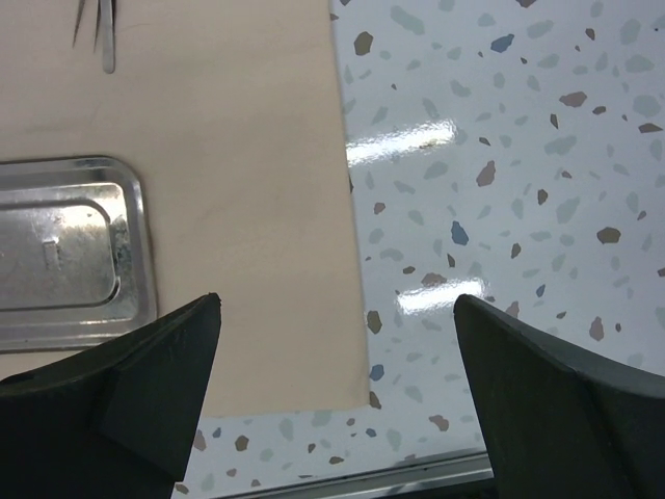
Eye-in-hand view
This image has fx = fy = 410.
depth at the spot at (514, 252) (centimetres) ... 34.2
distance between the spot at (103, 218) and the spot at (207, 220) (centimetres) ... 9.0
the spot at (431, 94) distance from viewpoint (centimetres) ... 32.9
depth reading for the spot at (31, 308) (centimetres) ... 36.0
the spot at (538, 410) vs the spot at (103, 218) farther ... spot at (103, 218)
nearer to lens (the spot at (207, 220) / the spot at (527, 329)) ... spot at (527, 329)
